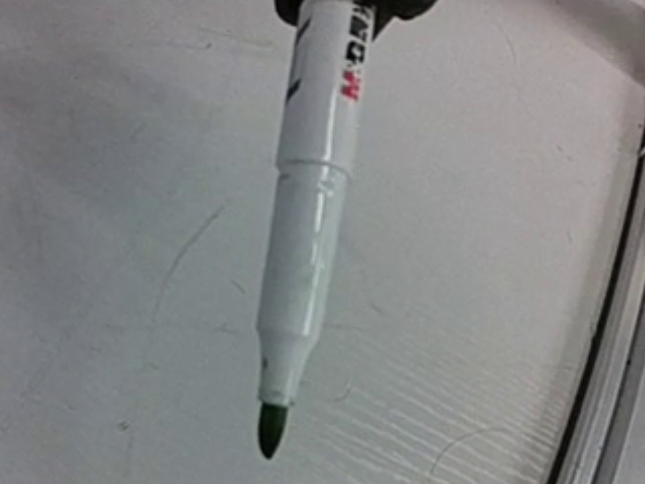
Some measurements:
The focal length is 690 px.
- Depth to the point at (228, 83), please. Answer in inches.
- 12 inches
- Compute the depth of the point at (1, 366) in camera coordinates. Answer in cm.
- 22 centimetres
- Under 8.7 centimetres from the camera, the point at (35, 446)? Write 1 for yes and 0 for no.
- 0
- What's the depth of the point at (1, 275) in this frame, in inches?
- 9 inches
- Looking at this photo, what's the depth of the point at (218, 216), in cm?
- 27 centimetres
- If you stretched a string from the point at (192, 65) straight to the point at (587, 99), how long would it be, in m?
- 0.23 metres
